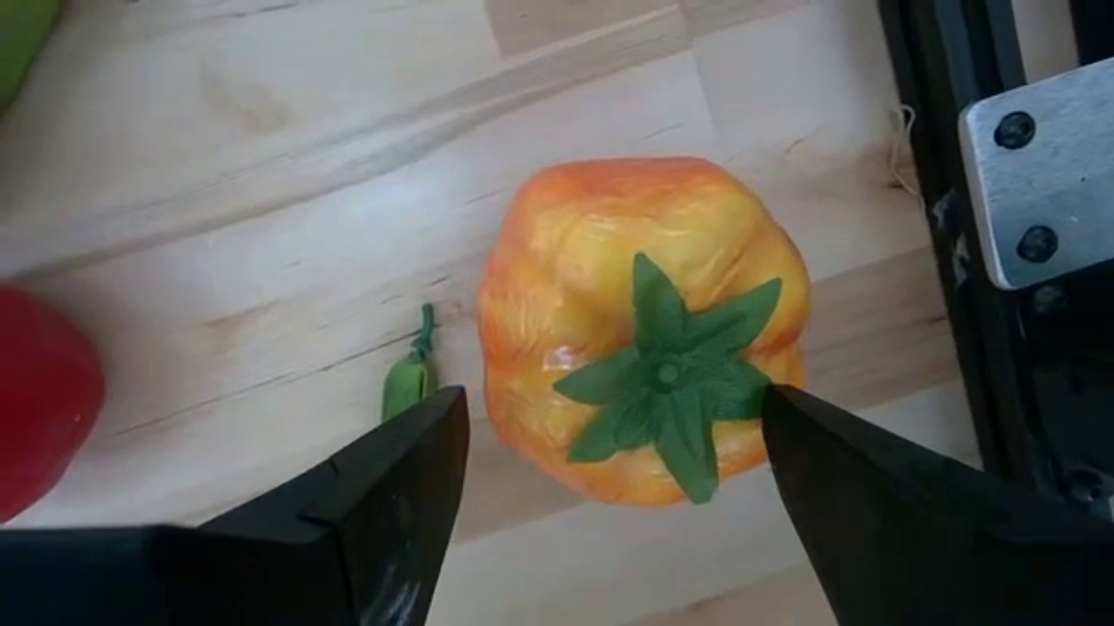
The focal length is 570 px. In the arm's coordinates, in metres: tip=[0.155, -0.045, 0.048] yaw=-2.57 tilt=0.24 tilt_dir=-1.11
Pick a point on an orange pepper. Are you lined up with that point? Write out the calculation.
Orange pepper: at (648, 327)
Going straight down, the gripper lands at: (620, 412)
Gap right in the picture ≈ 0.004 m
Gap up in the picture ≈ 0.017 m
Picture right, in the arm's axes = (cos(yaw), sin(yaw)) = (cos(-2.57), sin(-2.57)) = (-0.841, -0.541)
Picture up, in the arm's axes = (-sin(yaw), cos(yaw)) = (0.541, -0.841)
Move = gap right × picture right + gap up × picture up = 0.004 × (-0.841, -0.541) + 0.017 × (0.541, -0.841) = (0.006, -0.016) m
Goal = tip + move = (0.155, -0.045) + (0.006, -0.016) = (0.161, -0.061) m
Length of the move = √(0.006² + (-0.016)²) = 0.017 m
Lined up (within 0.02 m)? 0.017 < 0.02, so yes
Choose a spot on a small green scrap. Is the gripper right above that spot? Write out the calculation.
Small green scrap: at (404, 381)
Going straight down, the gripper lands at: (620, 412)
Gap right in the picture ≈ -0.056 m
Gap up in the picture ≈ -0.007 m, after correcting for the viewing angle (in raw pixels, the point is above the landing spot)
Picture right, in the arm's axes = (cos(yaw), sin(yaw)) = (cos(-2.57), sin(-2.57)) = (-0.841, -0.541)
Picture up, in the arm's axes = (-sin(yaw), cos(yaw)) = (0.541, -0.841)
Move = gap right × picture right + gap up × picture up = -0.056 × (-0.841, -0.541) + (-0.007) × (0.541, -0.841) = (0.043, 0.036) m
Goal = tip + move = (0.155, -0.045) + (0.043, 0.036) = (0.198, -0.009) m
Length of the move = √(0.043² + 0.036²) = 0.056 m
Lined up (within 0.02 m)? 0.056 ≥ 0.02, so no
